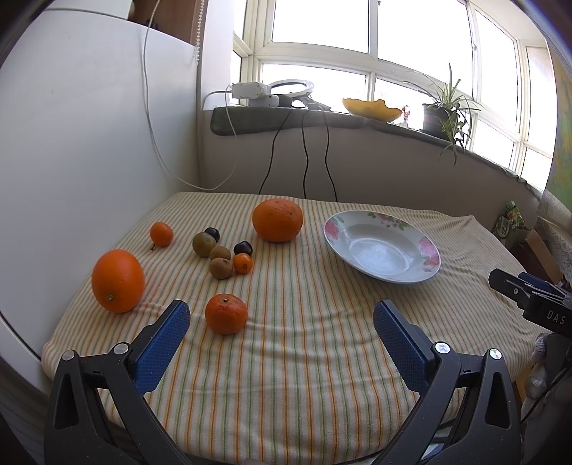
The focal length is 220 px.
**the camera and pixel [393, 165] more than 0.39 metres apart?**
yes

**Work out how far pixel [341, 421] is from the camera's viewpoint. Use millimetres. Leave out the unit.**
124

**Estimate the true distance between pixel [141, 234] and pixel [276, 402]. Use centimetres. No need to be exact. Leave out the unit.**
33

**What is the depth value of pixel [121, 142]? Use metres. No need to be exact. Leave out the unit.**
0.27

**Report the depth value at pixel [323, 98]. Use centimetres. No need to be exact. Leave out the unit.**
109

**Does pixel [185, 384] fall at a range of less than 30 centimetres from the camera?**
yes

